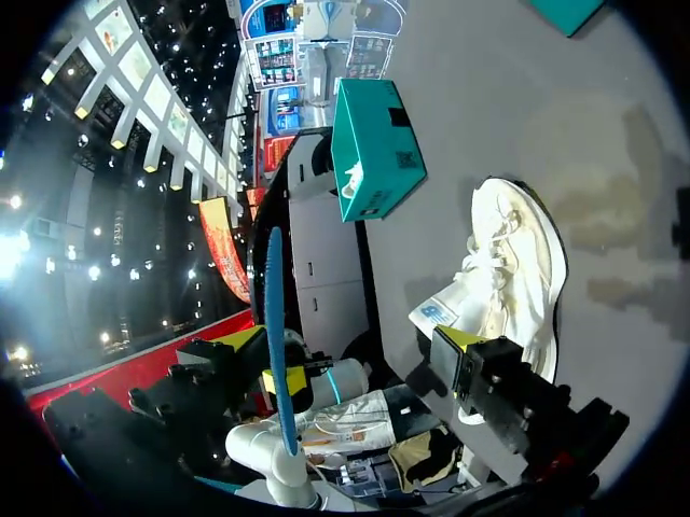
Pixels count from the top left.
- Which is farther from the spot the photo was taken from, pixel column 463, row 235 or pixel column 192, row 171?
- Farther: pixel column 192, row 171
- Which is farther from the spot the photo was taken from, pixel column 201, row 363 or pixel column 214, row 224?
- Farther: pixel column 214, row 224
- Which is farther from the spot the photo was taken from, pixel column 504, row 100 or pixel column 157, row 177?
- Farther: pixel column 157, row 177
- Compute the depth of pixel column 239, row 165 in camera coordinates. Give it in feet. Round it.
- 22 feet or so.
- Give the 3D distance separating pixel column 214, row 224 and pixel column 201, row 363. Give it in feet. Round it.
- Best guess: 23 feet.
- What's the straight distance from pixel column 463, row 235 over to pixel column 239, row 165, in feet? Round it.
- They're about 26 feet apart.
